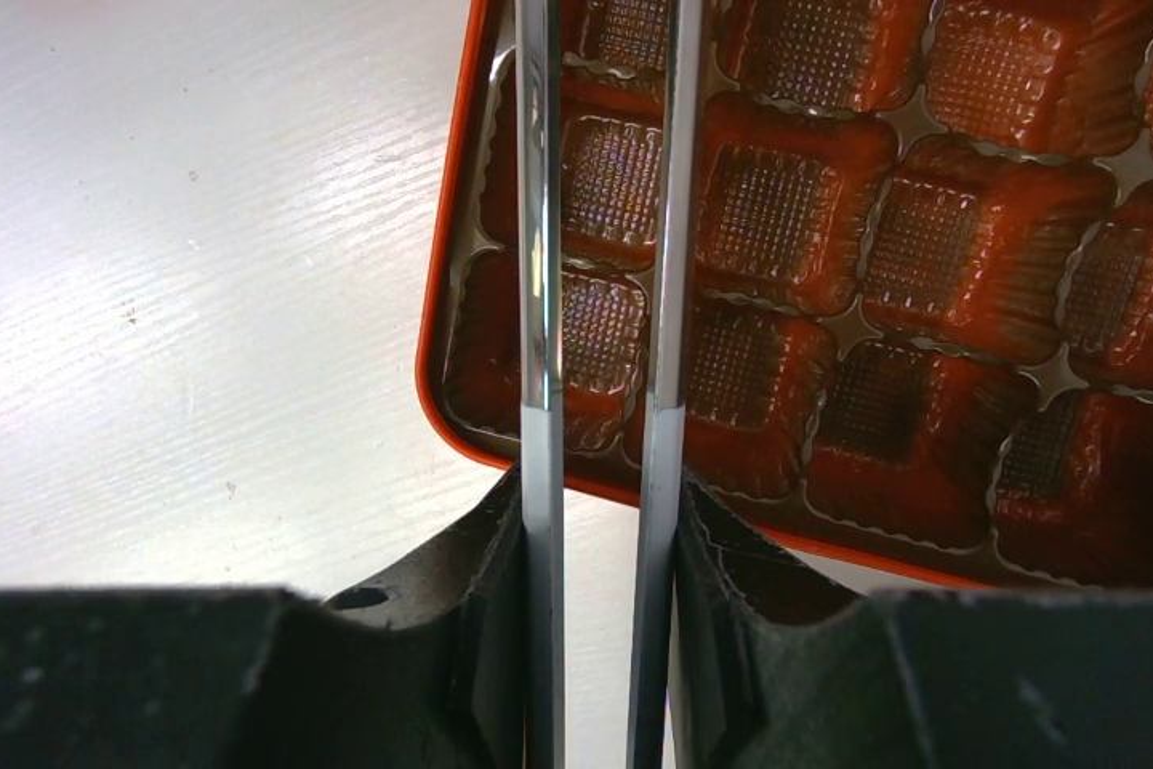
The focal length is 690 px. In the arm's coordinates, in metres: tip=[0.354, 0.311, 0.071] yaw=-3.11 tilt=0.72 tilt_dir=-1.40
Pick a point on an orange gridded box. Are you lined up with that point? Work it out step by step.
Orange gridded box: at (987, 364)
Spot straight below the gripper: (605, 454)
Offset right in the image ~ 0.084 m
Offset up in the image ~ 0.020 m
Image right, in the arm's axes = (cos(yaw), sin(yaw)) = (cos(-3.11), sin(-3.11)) = (-1.000, -0.032)
Image up, in the arm's axes = (-sin(yaw), cos(yaw)) = (0.032, -1.000)
Move = offset right * image right + offset up * image up = 0.084 * (-1.000, -0.032) + 0.020 * (0.032, -1.000) = (-0.083, -0.023) m
Goal = tip + move = (0.354, 0.311) + (-0.083, -0.023) = (0.271, 0.288) m
Distance to move = sqrt((-0.083)**2 + (-0.023)**2) = 0.086 m
Lined up (within 0.02 m)? 0.086 >= 0.02, so no
